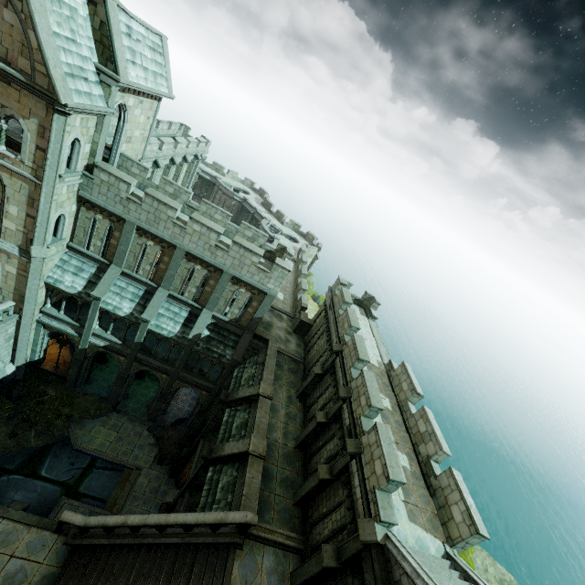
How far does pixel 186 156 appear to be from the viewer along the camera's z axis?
29828 mm

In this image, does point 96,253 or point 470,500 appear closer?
point 470,500

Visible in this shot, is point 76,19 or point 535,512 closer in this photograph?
point 76,19

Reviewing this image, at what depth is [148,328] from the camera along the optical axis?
19625mm

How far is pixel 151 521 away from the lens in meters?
11.4

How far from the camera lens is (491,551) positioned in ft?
168

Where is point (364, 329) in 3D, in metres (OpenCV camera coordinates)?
(5.28, 2.73, 21.53)

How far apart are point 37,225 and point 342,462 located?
19.0 m

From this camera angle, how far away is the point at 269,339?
21469 mm

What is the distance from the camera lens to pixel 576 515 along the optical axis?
72.2m

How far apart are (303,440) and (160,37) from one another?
25562 mm

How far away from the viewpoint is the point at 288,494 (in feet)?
45.4

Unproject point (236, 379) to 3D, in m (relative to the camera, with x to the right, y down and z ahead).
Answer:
(-3.76, 5.83, 19.55)

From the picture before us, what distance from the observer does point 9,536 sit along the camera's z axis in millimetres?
11242

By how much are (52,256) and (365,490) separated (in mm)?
20520

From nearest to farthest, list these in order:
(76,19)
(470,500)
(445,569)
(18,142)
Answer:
(445,569) → (470,500) → (76,19) → (18,142)

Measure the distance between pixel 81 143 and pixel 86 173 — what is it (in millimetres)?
1704

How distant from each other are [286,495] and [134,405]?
1601cm

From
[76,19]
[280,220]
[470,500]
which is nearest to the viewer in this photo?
[470,500]

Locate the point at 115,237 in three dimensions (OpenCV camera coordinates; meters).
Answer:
(-11.04, -3.45, 18.25)

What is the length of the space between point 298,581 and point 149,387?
1961cm

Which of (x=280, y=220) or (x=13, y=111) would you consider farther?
(x=280, y=220)

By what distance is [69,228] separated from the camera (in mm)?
17891
